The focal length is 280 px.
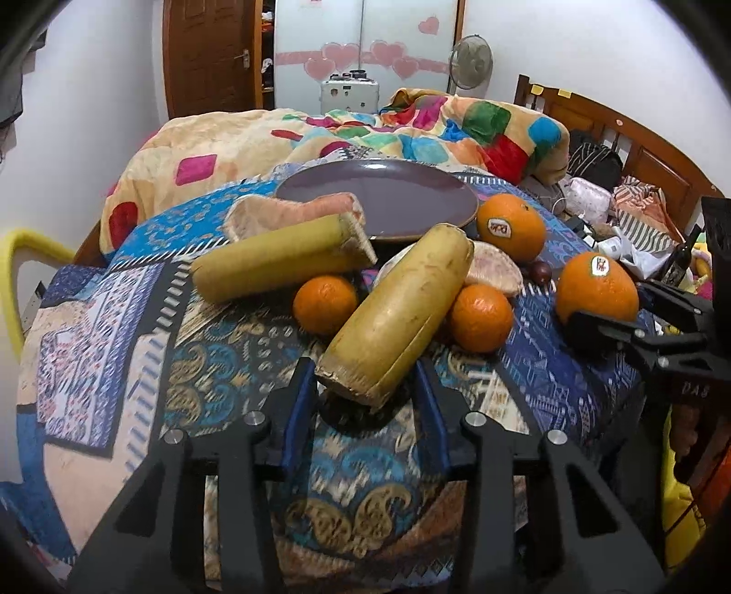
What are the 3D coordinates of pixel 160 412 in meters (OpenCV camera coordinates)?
(-0.106, 0.061, 0.106)

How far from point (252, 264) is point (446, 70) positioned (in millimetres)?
2417

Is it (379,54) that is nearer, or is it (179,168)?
(179,168)

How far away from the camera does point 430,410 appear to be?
84mm

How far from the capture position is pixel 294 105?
5.290ft

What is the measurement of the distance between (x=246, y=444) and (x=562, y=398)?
0.15m

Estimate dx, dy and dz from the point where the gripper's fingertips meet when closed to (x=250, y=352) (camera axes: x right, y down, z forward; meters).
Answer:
(-0.062, -0.003, 0.009)

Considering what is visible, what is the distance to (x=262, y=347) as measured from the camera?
0.14m

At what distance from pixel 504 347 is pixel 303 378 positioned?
4.37 inches

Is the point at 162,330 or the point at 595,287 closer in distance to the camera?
the point at 595,287

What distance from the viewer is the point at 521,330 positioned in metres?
0.15

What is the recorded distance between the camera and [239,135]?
0.57 metres

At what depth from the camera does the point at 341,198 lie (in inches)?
6.63

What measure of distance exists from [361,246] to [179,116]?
2820 mm

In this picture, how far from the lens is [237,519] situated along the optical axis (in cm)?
4.0

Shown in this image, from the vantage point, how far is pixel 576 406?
0.363 feet

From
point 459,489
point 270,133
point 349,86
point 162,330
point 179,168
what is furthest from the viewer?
point 349,86

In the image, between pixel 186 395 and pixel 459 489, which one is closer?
pixel 459 489

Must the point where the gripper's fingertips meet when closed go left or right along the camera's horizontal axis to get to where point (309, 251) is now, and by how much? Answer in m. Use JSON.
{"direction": "left", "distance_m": 0.028}

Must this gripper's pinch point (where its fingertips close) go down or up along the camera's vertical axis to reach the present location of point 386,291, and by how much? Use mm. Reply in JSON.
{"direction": "up", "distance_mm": 36}

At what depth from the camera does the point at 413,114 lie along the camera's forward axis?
0.90m

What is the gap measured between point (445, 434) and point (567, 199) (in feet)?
3.46

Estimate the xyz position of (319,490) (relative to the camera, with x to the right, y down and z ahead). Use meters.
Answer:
(-0.018, 0.075, 0.088)

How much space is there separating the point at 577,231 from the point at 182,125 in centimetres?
108.7

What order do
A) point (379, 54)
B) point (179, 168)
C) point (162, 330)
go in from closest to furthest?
point (162, 330), point (179, 168), point (379, 54)

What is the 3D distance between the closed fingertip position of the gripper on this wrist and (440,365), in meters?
0.04

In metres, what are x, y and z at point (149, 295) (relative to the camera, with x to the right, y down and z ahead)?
(-0.166, 0.001, 0.167)
